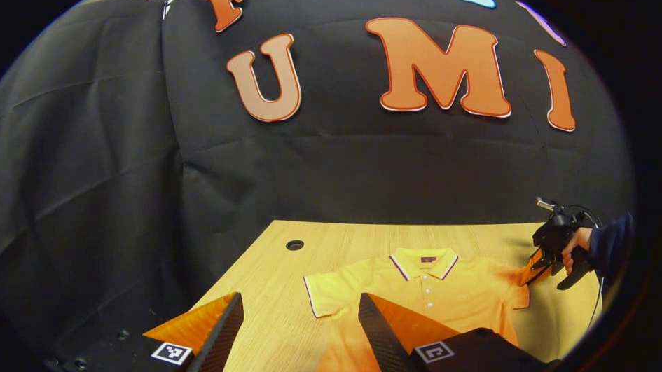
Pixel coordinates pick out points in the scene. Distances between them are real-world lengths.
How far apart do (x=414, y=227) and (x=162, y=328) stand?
2.436ft

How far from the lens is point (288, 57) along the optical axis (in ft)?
1.764

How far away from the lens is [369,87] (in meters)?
0.546

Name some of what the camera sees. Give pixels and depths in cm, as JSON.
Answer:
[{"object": "wooden table", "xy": [271, 274], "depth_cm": 50.5}, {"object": "orange polo shirt", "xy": [412, 289], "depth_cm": 42.9}]

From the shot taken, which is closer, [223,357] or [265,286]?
[223,357]

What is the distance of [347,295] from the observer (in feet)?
1.403

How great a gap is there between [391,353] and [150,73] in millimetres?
1001

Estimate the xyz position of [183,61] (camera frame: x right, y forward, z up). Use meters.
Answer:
(-0.518, 0.580, 0.554)

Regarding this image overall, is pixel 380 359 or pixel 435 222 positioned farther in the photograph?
pixel 435 222

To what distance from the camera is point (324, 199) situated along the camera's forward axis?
0.741m

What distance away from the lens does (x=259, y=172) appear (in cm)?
73.9

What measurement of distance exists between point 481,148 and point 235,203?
874mm

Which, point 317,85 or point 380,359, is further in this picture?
point 317,85

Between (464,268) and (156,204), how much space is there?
95.1 cm

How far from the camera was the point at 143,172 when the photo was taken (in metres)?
0.543

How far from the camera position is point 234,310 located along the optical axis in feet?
0.362

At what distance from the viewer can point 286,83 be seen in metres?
0.580

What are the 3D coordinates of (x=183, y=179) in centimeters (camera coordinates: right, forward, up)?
(-55.7, 72.0, 3.8)
